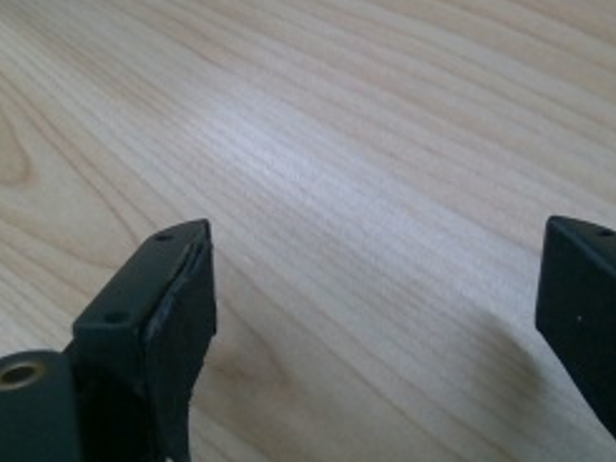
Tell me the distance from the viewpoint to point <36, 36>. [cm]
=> 15.8 cm
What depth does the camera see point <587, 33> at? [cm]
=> 15.6 cm
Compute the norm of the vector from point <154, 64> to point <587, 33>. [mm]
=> 126 mm
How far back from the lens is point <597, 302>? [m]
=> 0.077 m
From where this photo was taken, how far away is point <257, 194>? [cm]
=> 13.2 cm
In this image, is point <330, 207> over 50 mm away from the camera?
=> yep
